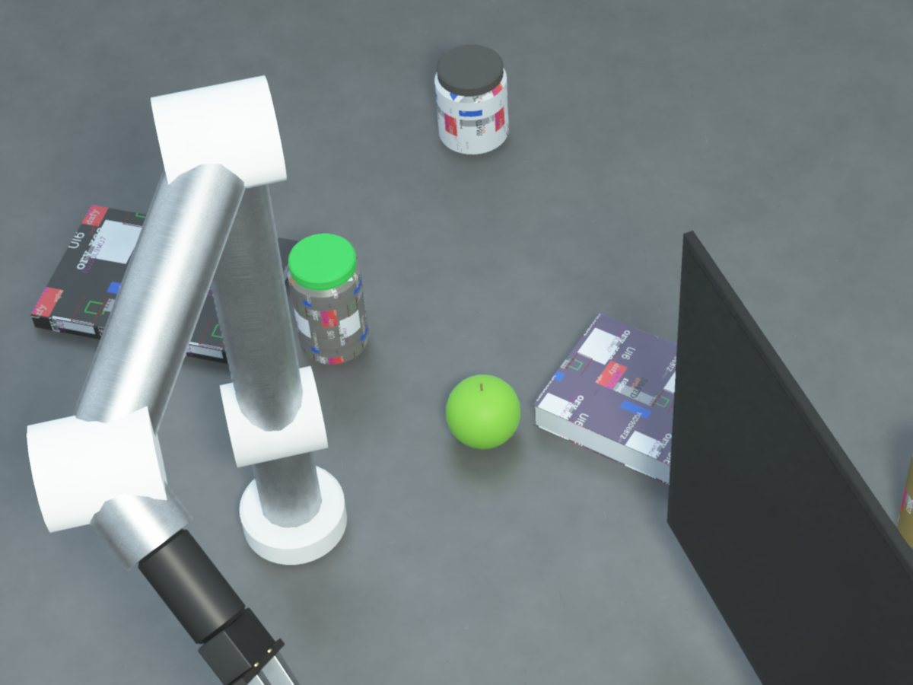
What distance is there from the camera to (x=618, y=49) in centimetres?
228.1

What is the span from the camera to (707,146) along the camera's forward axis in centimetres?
216.5

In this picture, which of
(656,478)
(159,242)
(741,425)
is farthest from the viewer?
(656,478)

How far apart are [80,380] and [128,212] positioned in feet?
0.743

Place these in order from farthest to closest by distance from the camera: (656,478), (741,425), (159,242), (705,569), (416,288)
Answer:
1. (416,288)
2. (656,478)
3. (705,569)
4. (741,425)
5. (159,242)

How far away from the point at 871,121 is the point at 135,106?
864mm

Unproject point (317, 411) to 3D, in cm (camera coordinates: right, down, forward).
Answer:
(-12.4, 6.1, 169.2)

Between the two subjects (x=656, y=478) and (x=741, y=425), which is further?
(x=656, y=478)

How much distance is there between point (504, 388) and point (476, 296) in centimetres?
19.2

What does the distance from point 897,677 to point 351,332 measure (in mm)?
804

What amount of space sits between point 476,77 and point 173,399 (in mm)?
495

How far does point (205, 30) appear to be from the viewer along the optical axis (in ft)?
7.684

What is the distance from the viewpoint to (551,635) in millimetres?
1758

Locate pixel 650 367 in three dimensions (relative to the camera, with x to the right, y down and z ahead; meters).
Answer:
(0.196, 0.025, 1.916)

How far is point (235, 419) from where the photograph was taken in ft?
5.526

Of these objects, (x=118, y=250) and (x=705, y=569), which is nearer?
(x=705, y=569)

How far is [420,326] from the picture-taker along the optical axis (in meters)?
2.012

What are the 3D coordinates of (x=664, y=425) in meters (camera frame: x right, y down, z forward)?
(0.205, 0.082, 1.866)

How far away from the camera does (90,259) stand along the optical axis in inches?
81.55

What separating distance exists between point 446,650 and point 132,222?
0.649 meters

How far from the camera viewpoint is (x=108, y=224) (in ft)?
6.902

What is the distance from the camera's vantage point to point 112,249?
2.079 meters
